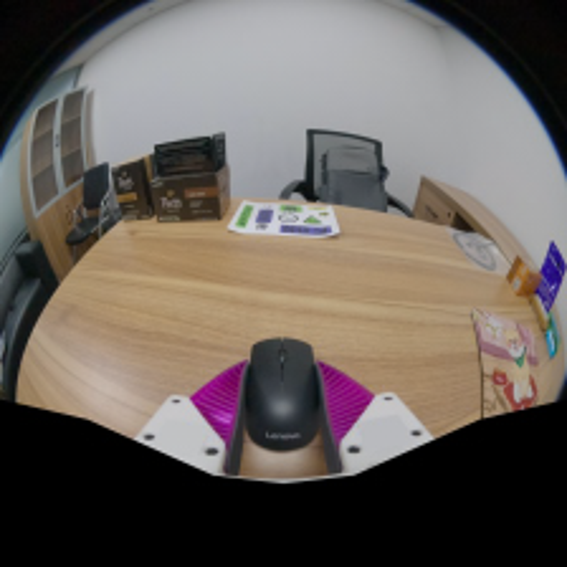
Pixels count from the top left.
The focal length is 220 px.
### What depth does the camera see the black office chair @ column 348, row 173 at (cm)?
The camera is 92 centimeters from the black office chair @ column 348, row 173.

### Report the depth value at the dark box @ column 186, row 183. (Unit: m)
Roughly 0.35 meters.

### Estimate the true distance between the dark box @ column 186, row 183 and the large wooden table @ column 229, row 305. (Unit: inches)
Somewhere around 10 inches.

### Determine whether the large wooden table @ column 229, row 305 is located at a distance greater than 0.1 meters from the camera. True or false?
true

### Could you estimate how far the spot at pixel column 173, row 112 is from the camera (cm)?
It's about 113 centimeters away.

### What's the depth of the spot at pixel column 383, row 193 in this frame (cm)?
93 centimeters.

